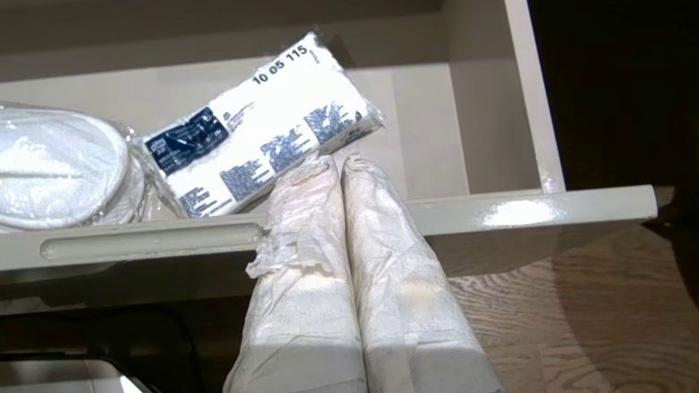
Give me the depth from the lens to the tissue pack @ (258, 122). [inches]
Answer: 19.8 inches
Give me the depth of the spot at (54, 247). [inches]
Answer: 12.7 inches
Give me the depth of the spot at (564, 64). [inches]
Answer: 41.1 inches
